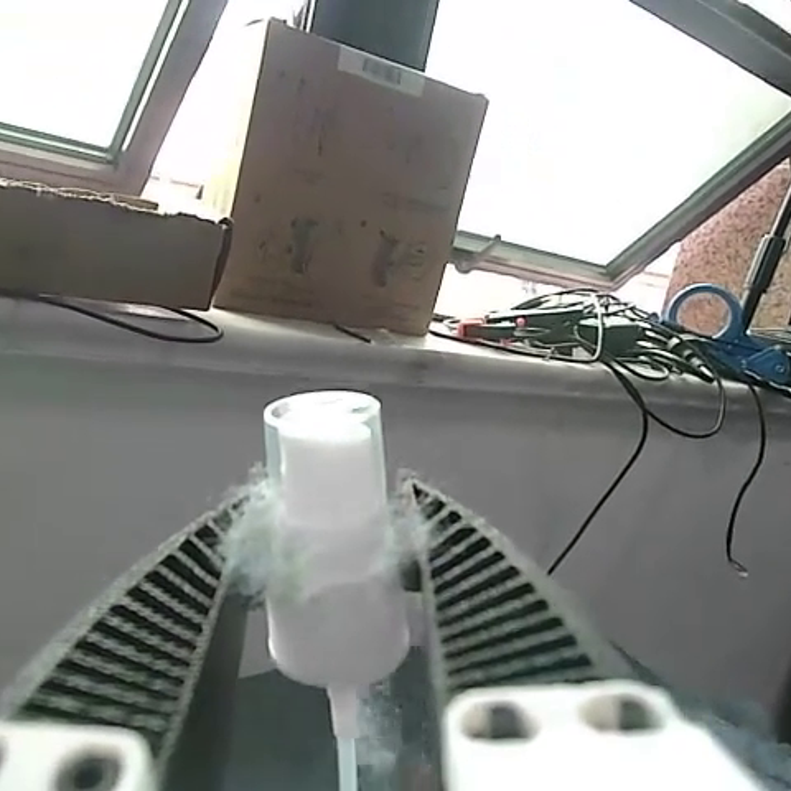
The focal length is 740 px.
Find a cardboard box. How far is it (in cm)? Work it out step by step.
Location: (340, 185)
Endpoints: (226, 158), (458, 217)
Apparent size = √((458 − 226)² + (217 − 158)²) = 239 px
Physical size ≈ 18.6 cm
Depth = focal length × physical size ÷ apparent size = 740 × 18.6 ÷ 239 = 57.6 cm
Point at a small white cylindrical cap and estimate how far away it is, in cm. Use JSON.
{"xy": [340, 627], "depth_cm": 11.9}
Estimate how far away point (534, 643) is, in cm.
9.2
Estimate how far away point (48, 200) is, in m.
0.371
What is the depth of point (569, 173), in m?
1.246
